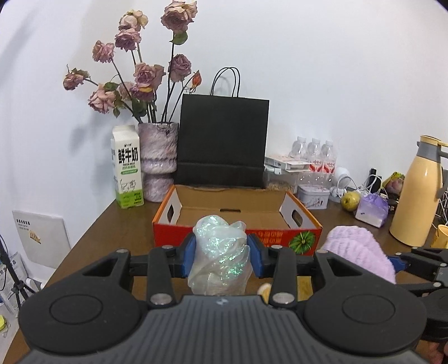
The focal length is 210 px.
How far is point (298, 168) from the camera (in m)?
0.608
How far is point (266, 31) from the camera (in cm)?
57.8
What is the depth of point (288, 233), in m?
0.372
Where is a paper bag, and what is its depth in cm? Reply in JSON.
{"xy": [222, 142], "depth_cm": 58.9}
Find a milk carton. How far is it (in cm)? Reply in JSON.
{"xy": [127, 170], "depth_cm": 53.6}
